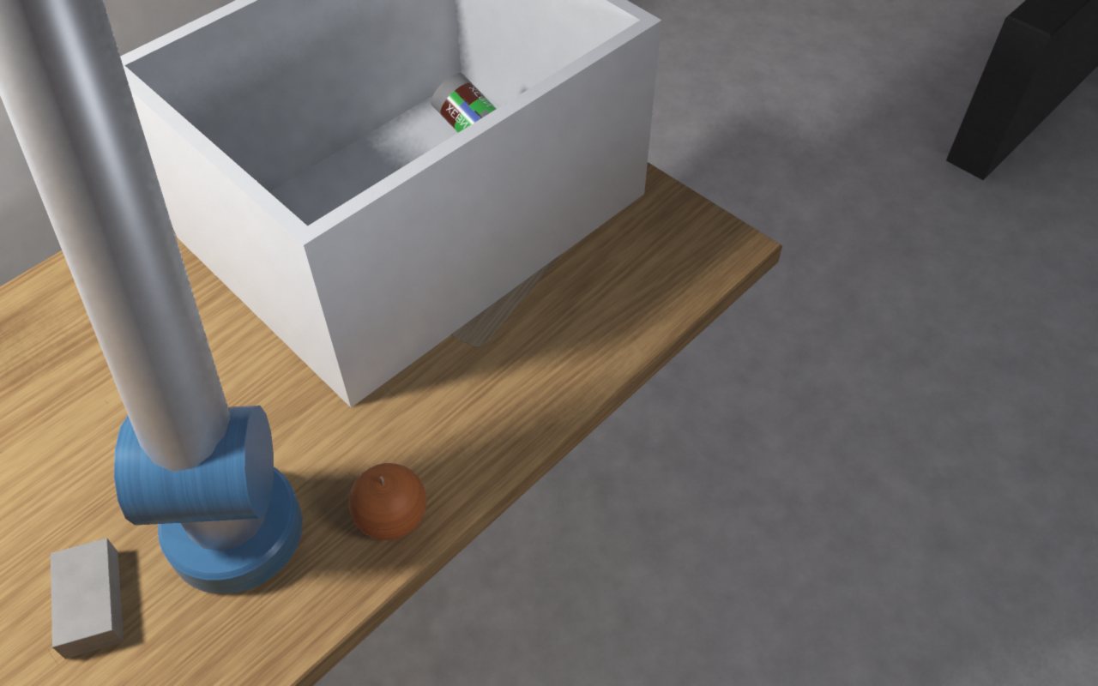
Input: From the image, estimate how long the block really is. Report lengths in millimeters.
Output: 86 millimeters end to end.
